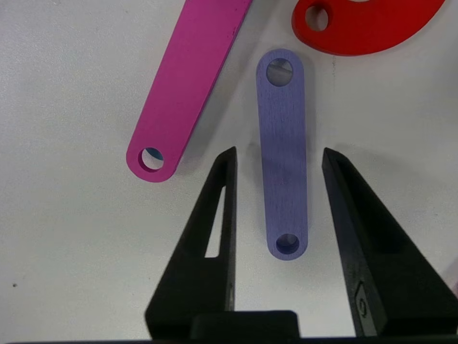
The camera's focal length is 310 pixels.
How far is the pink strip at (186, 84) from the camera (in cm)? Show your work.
Real size ≈ 2.1 cm
Endpoints: (157, 71), (209, 95)
Size in pixels = √((209 − 157)² + (95 − 71)²) = 57 px
Depth = focal length × real size / size in pixels = 310 × 2.1 / 57 = 11.4 cm
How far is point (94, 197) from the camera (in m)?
0.135
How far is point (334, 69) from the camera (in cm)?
12.2
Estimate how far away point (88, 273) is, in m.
0.146
